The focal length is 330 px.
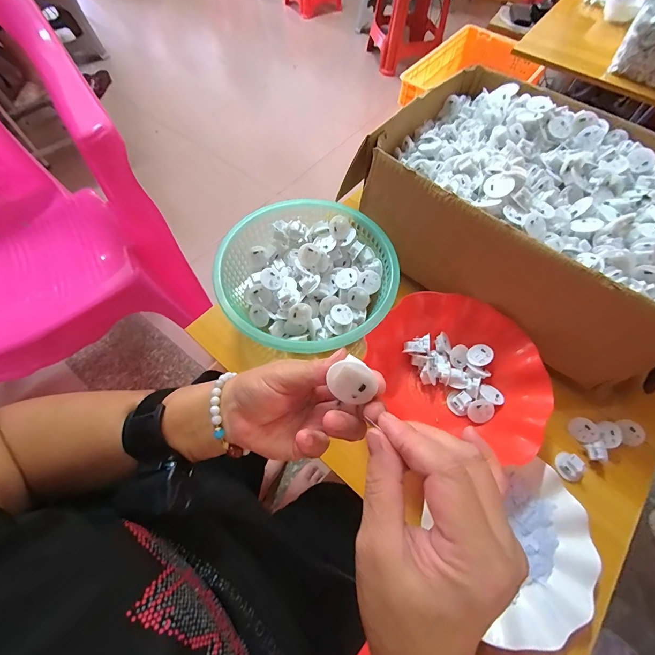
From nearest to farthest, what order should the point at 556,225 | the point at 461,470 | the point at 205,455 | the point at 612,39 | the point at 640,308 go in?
the point at 461,470 → the point at 205,455 → the point at 640,308 → the point at 556,225 → the point at 612,39

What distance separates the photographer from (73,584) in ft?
0.569

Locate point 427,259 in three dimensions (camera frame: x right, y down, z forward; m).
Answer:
(0.144, -0.098, 0.466)

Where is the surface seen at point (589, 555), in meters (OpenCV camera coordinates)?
(0.285, 0.247, 0.353)

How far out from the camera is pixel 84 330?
2.015 ft

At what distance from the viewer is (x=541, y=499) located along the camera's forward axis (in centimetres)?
37.9

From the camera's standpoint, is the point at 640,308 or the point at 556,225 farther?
the point at 556,225

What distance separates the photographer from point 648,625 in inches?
25.81

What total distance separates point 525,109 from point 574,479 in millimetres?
503

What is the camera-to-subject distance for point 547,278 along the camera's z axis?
0.375m

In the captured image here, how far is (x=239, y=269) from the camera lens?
481 mm

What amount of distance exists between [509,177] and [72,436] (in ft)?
1.683

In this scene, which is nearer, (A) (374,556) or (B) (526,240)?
(A) (374,556)

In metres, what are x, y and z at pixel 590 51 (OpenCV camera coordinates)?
(0.852, -0.895, 1.051)

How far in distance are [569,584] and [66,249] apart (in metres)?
1.017

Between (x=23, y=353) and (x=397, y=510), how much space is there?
0.707 metres

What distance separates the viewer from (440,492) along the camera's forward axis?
151 millimetres

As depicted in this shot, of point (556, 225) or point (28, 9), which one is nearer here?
point (556, 225)

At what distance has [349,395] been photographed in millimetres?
213

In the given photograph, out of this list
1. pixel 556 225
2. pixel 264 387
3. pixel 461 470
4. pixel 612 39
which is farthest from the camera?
pixel 612 39

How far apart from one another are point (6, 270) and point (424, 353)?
86.3 cm

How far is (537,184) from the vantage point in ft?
1.382

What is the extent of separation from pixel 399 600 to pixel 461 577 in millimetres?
31
